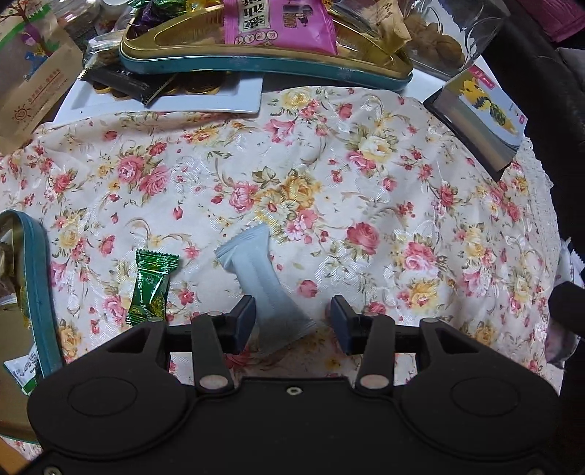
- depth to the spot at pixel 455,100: 9 inches
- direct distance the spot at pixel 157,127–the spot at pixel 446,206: 11 inches
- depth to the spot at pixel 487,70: 13 inches
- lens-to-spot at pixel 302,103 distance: 9 inches
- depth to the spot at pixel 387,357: 3 inches
